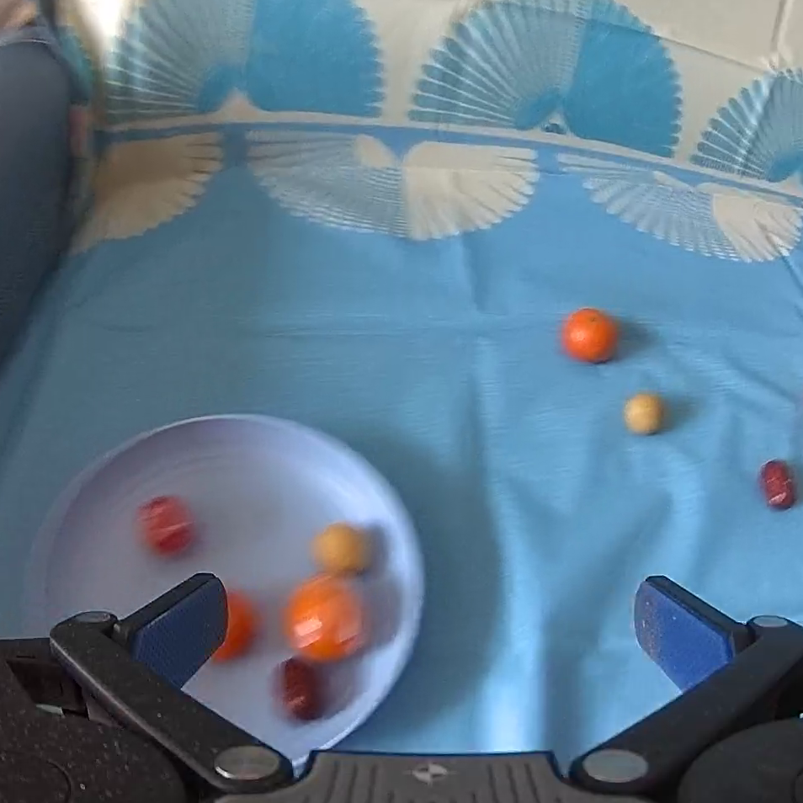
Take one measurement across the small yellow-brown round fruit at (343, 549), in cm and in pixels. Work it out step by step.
Real size ≈ 2.9 cm
Edge pixels: (312, 549), (369, 549)
Size in the image = 369 − 312 = 57 px
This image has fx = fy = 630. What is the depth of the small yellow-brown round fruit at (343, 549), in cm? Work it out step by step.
Depth = focal length × real size / size in the image = 630 × 2.9 / 57 = 32.1 cm
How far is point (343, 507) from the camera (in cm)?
32.7
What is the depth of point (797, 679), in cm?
8.1
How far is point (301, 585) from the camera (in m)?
0.304
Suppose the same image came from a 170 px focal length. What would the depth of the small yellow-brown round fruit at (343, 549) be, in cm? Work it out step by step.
Depth = focal length × real size / size in the image = 170 × 2.9 / 57 = 8.6 cm
